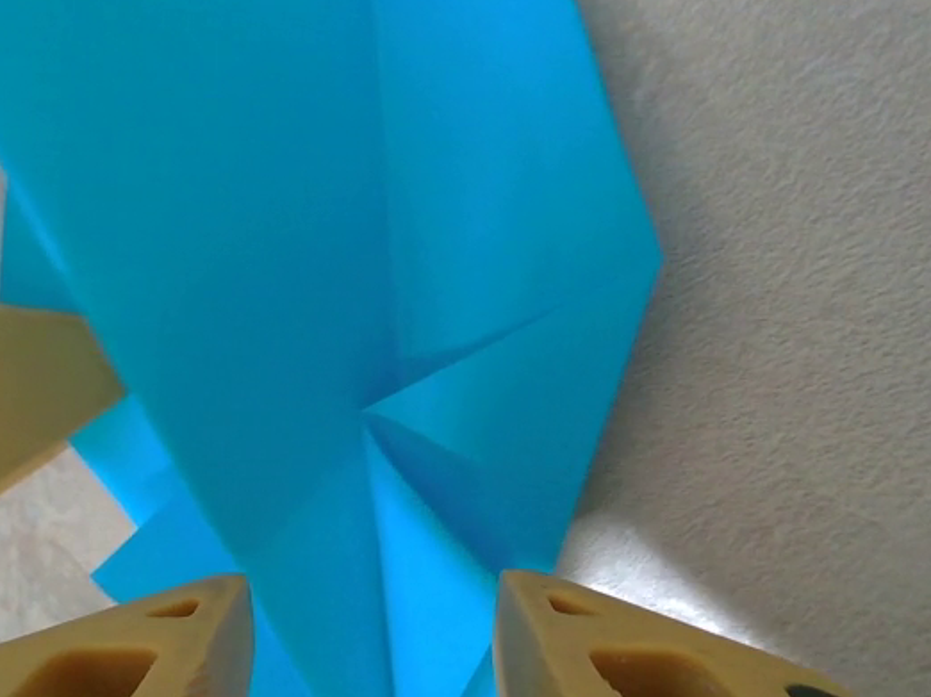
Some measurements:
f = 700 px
in-plane offset from the gripper's centerline to the paper at 313,159 ... 0.9 cm left; 5.2 cm up
lens-to-paper at 313,159 distance ... 10.0 cm
